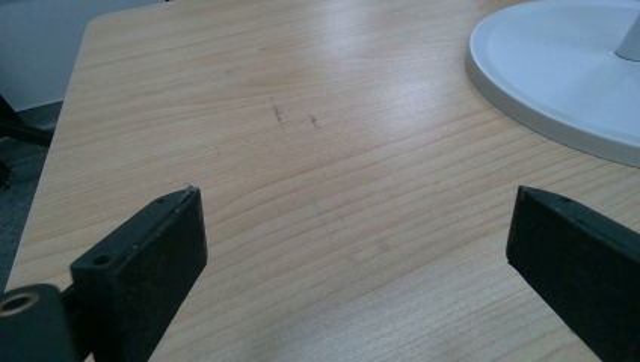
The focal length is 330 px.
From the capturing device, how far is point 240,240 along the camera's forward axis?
0.158 meters

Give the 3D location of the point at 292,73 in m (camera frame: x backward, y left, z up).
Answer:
(-0.259, 0.022, 0.086)

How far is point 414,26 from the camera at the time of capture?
300 mm

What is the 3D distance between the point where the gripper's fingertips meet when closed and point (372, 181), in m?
0.067

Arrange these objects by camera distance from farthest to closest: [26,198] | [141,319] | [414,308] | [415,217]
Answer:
[26,198] → [415,217] → [414,308] → [141,319]

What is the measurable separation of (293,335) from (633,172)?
18.8 cm

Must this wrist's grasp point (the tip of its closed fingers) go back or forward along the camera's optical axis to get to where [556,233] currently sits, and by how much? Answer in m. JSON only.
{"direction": "back", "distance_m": 0.037}

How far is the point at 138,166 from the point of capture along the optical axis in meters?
0.199

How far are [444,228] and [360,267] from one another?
0.148 feet

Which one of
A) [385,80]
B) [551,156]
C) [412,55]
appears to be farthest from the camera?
[412,55]

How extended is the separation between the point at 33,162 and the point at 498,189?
4.701ft

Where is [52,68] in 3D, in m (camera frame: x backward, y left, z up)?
(-1.152, 0.951, 0.400)

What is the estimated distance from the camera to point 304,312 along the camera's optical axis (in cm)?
13.3

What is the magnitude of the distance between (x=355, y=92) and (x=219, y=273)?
154 mm

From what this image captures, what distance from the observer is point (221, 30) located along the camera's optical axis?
0.322 m

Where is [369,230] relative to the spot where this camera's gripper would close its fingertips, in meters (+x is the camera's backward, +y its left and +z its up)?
(-0.044, -0.014, -0.016)

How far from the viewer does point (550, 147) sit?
0.185 metres

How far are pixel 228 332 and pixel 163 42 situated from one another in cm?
29.1

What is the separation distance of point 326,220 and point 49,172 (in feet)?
0.581

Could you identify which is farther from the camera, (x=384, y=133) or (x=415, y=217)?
(x=384, y=133)

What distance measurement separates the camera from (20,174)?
3.547ft

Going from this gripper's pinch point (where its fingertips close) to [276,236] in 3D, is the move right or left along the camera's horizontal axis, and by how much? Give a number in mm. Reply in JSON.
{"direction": "left", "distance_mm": 30}

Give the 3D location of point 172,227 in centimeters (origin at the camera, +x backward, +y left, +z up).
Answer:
(-7.5, 3.4, -1.1)

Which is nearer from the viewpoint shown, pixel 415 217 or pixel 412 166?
pixel 415 217

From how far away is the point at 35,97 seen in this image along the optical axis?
1191 millimetres

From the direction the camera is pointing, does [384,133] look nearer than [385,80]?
Yes

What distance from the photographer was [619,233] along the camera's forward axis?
6.7 centimetres
